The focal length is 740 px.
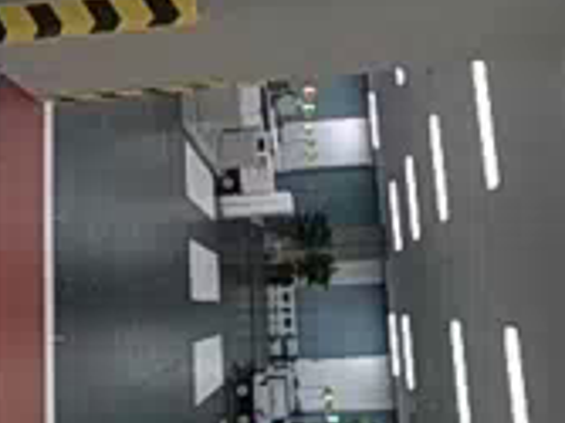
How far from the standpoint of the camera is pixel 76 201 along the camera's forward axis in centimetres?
368.1

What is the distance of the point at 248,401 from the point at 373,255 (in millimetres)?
3630

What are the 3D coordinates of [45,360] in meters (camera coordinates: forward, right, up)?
(3.076, -1.013, -0.635)

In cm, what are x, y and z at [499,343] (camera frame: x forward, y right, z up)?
(700.1, 192.5, -118.1)

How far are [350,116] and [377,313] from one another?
3.21m

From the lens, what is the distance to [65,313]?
3.41m

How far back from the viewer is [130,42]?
241.6 cm

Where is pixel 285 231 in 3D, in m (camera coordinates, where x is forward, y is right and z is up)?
(12.273, 0.017, -0.321)

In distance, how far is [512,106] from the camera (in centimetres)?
591.9

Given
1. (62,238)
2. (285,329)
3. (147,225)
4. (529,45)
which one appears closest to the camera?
(529,45)

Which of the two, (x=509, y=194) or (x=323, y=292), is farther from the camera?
(x=323, y=292)

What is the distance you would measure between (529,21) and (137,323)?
3.14 m

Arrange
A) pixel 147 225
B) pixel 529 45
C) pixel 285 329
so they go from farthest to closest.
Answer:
pixel 285 329 → pixel 147 225 → pixel 529 45

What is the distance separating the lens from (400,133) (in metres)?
10.85

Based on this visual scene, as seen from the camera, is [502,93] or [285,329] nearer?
[502,93]

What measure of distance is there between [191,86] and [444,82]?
569.2 cm

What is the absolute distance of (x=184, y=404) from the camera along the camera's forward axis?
6.12 meters

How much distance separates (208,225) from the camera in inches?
322.14

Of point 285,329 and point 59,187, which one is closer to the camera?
point 59,187

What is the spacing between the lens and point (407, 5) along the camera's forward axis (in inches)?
91.73

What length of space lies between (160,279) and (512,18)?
144.18 inches

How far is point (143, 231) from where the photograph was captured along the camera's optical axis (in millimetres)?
5057

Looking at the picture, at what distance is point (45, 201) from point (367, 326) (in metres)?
9.49
